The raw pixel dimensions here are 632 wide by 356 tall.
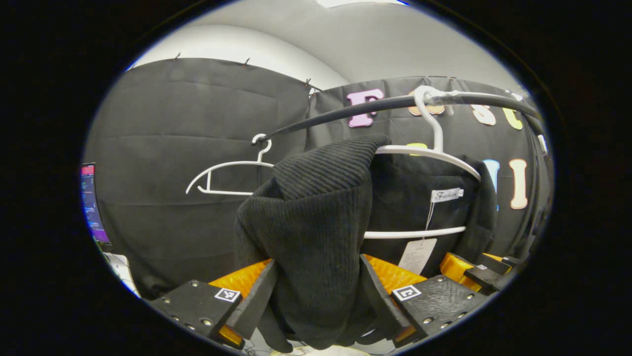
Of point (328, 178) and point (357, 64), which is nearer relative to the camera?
point (328, 178)

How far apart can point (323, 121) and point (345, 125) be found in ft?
3.052

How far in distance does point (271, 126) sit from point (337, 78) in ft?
8.060

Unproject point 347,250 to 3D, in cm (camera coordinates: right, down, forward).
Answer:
(2.1, 5.4, 9.6)

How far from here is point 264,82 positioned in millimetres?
1004

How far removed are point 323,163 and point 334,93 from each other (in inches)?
55.58

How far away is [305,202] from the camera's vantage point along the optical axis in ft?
0.324

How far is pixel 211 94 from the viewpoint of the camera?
0.728m

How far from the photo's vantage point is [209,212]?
0.721 metres

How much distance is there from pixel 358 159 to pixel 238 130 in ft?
3.233

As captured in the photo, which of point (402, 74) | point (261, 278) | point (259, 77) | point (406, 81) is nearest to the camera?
point (261, 278)

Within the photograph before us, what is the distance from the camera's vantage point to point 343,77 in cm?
266.5

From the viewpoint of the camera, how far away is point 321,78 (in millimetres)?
2148

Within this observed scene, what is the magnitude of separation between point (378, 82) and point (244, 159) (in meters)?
1.194

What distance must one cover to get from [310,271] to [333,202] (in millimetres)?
67

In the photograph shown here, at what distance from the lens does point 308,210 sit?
9.9 cm

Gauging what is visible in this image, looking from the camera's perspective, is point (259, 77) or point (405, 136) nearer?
point (405, 136)

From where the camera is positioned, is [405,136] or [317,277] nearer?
[317,277]

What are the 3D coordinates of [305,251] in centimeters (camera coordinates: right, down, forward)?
(-0.8, 6.0, 10.7)

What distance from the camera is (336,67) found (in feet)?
7.814

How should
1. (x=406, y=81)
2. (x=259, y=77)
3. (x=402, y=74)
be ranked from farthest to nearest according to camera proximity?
(x=402, y=74), (x=259, y=77), (x=406, y=81)

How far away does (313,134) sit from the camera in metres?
1.185

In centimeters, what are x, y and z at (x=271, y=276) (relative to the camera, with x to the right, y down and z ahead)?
(-3.7, 9.0, 10.5)
